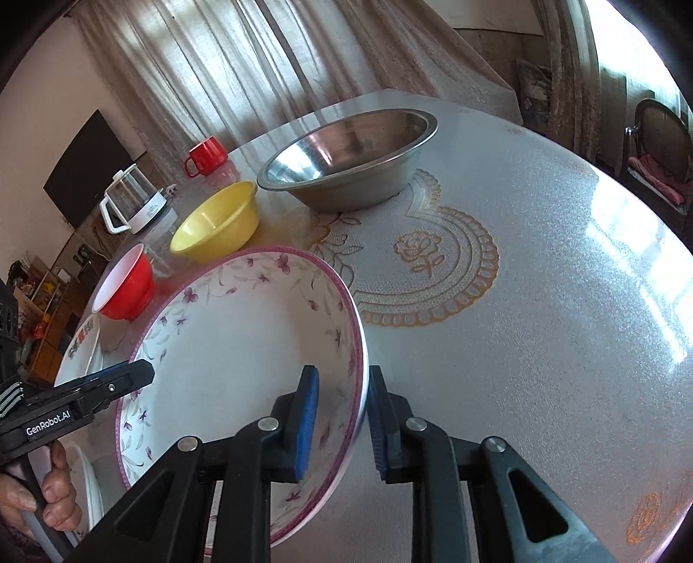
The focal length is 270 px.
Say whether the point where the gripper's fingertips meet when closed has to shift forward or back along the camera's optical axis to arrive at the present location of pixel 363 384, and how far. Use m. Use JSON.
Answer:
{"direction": "back", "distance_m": 0.029}

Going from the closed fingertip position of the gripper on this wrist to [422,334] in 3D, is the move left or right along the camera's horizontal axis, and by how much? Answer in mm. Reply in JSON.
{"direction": "right", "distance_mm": 43}

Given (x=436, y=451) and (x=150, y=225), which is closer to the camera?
(x=436, y=451)

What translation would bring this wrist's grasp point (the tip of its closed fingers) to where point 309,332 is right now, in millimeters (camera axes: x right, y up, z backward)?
(-20, 19, -31)

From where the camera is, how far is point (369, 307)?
160 mm

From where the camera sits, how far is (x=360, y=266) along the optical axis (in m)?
0.183

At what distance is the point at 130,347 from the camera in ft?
0.790

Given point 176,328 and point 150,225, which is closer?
point 176,328

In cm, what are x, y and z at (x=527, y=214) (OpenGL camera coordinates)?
(14.3, 6.8, -15.9)

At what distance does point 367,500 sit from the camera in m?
0.096

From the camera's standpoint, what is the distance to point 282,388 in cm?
14.9

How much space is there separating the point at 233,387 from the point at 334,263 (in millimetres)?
113

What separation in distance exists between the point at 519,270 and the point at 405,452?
5.15 inches

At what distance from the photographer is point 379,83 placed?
120.9 cm

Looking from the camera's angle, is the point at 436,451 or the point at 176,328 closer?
the point at 436,451

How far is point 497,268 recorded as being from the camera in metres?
0.143

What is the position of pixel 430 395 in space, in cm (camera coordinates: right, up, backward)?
(4.3, -4.4, -11.7)

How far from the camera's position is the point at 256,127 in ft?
4.619

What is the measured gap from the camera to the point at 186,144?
136.5cm

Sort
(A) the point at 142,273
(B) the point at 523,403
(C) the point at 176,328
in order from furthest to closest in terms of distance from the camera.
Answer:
1. (A) the point at 142,273
2. (C) the point at 176,328
3. (B) the point at 523,403

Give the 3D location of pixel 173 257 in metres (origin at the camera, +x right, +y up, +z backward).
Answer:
(-0.248, 0.068, -0.334)

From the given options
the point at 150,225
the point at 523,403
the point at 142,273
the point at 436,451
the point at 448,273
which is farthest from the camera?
the point at 150,225

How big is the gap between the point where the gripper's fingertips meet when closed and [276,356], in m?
0.055

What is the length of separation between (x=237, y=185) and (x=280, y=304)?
186 mm

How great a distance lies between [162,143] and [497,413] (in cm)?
211.9

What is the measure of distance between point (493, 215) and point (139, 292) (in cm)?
37.7

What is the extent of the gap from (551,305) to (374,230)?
14.0 cm
